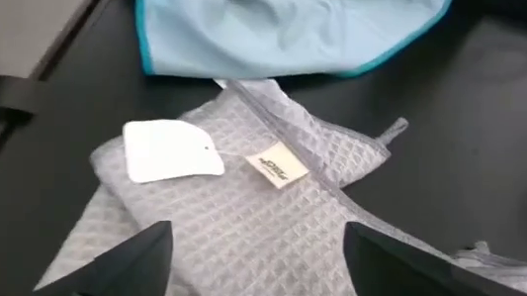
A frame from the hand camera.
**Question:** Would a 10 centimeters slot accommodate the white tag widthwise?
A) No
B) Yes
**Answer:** B)

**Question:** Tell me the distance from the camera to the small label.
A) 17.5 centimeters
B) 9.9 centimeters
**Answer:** A)

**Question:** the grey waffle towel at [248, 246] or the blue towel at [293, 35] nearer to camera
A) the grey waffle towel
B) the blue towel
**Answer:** A)

